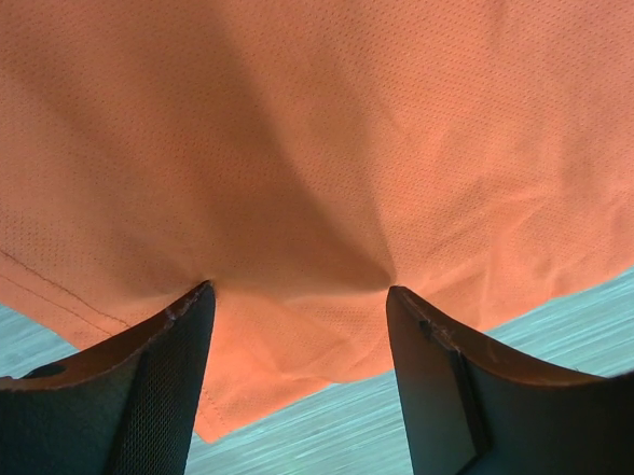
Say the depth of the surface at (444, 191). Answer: about 0.143 m
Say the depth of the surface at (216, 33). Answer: about 0.097 m
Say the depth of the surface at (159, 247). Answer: about 0.133 m
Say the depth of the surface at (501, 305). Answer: about 0.188 m
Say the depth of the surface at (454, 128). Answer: about 0.128 m
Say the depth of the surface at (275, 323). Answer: about 0.169 m
